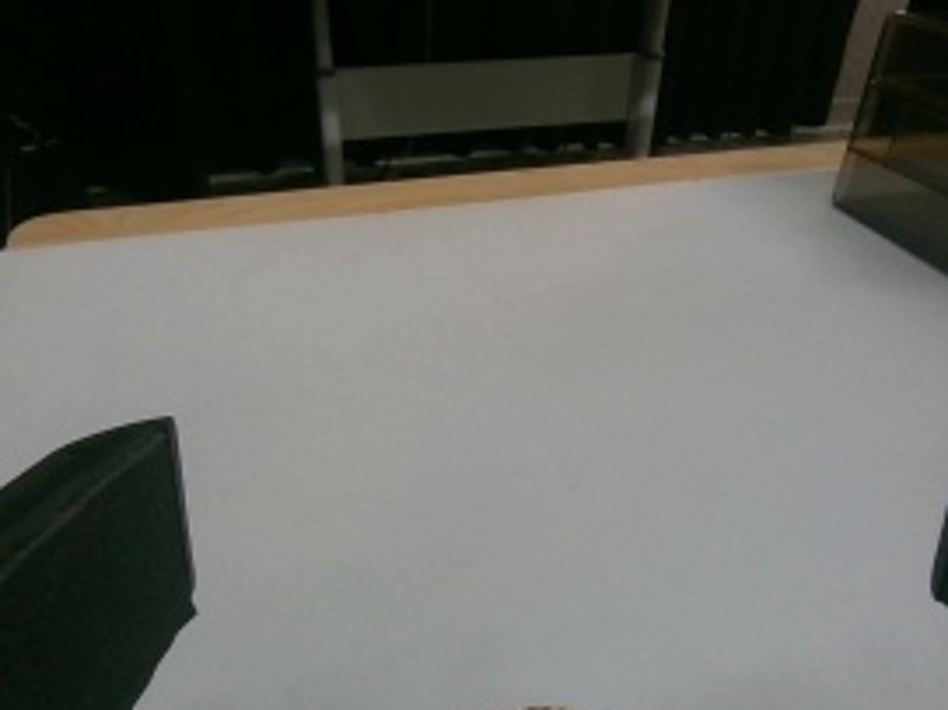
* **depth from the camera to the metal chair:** 166.3cm
